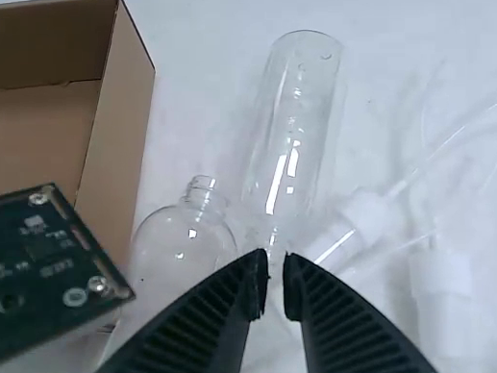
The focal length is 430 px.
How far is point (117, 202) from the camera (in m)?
0.195
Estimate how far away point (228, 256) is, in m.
0.194
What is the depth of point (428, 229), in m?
0.198
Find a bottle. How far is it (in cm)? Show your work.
Pixel: (299, 78)
Opposite edges: (254, 142), (323, 155)
Apparent span = sqrt((323 - 254)^2 + (155 - 142)^2) = 70 px
Actual span: about 3.6 cm
Distance = focal length * actual span / apparent span = 430 * 3.6 / 70 = 22.1 cm
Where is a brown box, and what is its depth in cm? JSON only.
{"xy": [64, 72], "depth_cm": 24.6}
